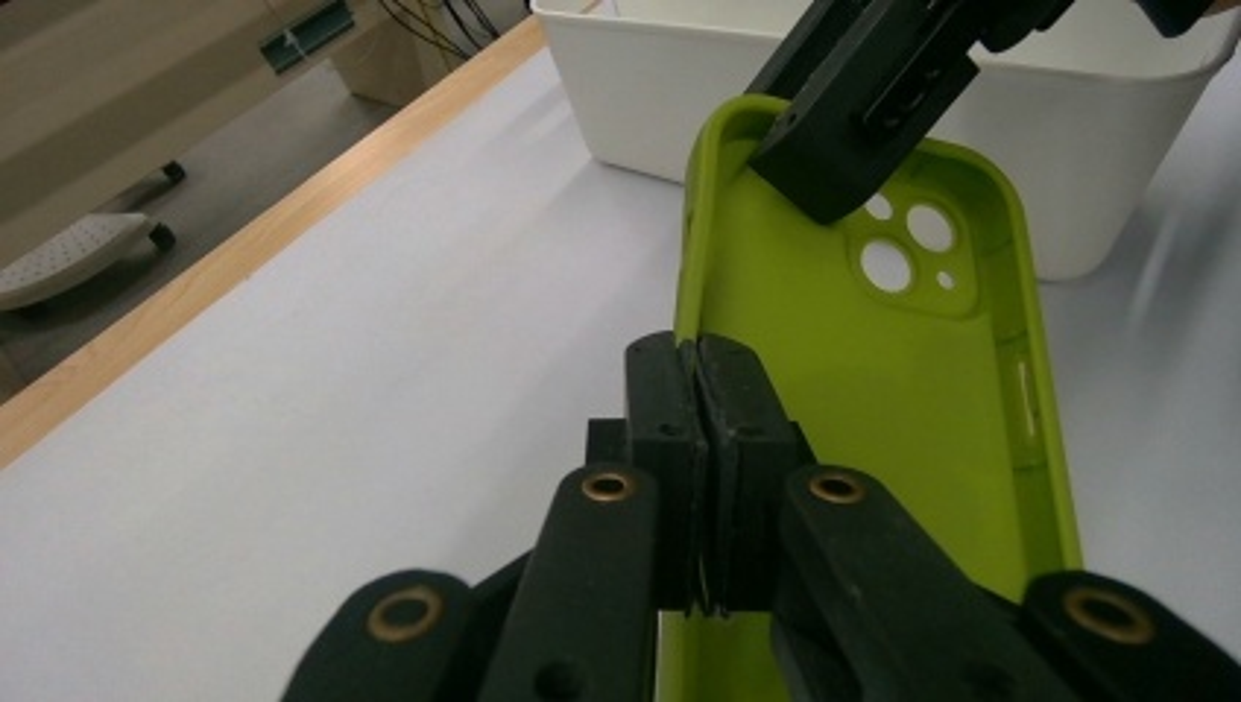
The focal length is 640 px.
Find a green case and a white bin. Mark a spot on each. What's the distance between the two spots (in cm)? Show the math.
Green case: pixel (882, 302), depth ≈ 11.7 cm
White bin: pixel (1075, 106), depth ≈ 19.8 cm
Difference in the image plane ≈ 11.6 cm
Depth difference = 19.8 − 11.7 = 8.1 cm
Straight-line distance = √(difference in the image plane² + depth difference²) = √(11.6² + 8.1²) = 14.1 cm
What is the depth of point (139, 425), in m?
0.33
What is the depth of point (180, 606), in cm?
25.4
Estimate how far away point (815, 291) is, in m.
0.12
